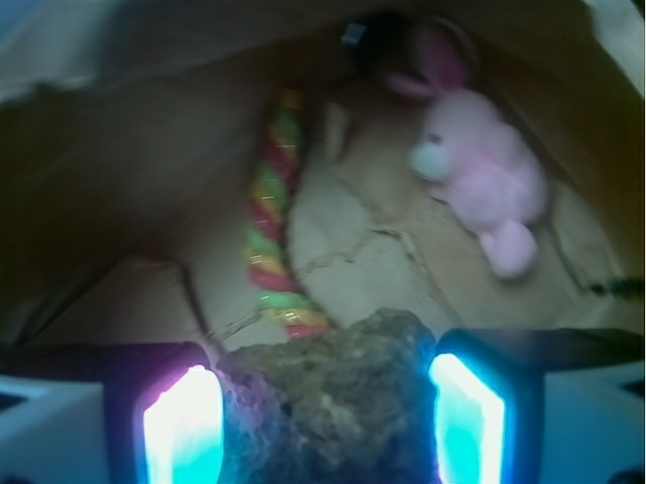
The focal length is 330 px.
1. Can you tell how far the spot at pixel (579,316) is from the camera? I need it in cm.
approx. 13.9 cm
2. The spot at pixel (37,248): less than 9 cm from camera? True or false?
false
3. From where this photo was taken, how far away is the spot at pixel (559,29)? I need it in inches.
approx. 4.0 in
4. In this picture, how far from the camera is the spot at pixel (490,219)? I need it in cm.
approx. 14.1 cm
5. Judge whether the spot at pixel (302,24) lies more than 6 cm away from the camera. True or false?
true
